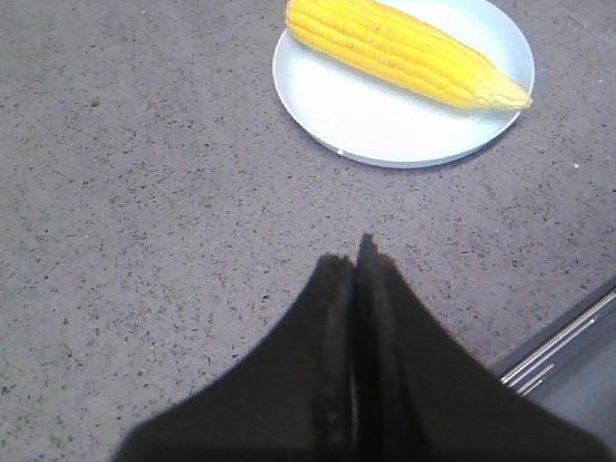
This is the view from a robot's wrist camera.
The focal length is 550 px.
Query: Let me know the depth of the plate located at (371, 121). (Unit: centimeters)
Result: 37.4 centimeters.
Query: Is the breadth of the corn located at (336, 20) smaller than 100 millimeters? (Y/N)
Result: Y.
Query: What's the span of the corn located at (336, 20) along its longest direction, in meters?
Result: 0.178 meters.
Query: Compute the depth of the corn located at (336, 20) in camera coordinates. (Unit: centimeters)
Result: 37.1 centimeters.
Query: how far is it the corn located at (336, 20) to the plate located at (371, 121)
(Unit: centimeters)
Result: 7.2 centimeters.
